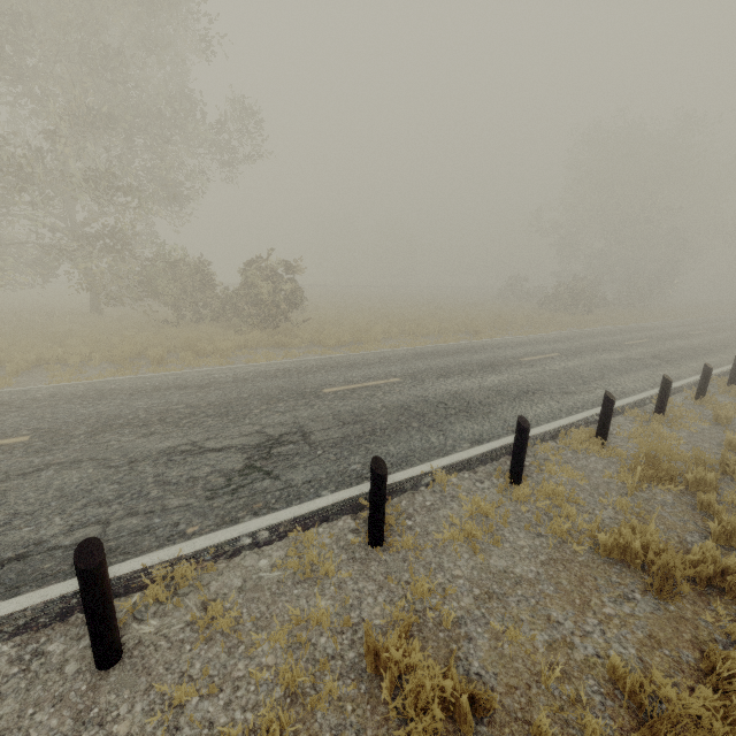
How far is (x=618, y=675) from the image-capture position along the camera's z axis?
9.54 ft

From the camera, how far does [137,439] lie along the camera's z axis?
595 cm

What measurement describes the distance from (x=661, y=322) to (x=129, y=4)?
110 ft

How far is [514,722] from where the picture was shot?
2.63 metres

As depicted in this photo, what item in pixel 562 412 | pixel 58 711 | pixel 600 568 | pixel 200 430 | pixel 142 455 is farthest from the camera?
pixel 562 412

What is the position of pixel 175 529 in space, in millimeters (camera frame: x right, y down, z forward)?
(-2163, 1815, 4133)

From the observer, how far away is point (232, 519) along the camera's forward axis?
4348 mm

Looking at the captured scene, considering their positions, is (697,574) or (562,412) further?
(562,412)

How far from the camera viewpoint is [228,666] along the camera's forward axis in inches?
115

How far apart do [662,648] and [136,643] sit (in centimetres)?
451

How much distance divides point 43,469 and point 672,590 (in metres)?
7.73

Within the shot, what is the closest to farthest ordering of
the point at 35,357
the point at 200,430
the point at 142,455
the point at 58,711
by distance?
1. the point at 58,711
2. the point at 142,455
3. the point at 200,430
4. the point at 35,357

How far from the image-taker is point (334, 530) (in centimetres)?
443

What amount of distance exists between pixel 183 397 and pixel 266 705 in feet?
21.0

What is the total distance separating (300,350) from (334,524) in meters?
10.1

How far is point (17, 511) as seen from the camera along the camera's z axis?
13.9 feet

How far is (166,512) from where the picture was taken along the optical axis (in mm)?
4379

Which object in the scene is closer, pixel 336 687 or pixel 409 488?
pixel 336 687

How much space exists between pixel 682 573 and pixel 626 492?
2.04 m

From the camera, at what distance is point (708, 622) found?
3.48 metres

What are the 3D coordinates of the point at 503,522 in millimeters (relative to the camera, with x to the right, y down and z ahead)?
(1713, 1960, 4664)

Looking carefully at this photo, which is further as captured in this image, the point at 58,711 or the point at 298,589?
the point at 298,589

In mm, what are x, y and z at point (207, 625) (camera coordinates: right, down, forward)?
(-1417, 2270, 3250)
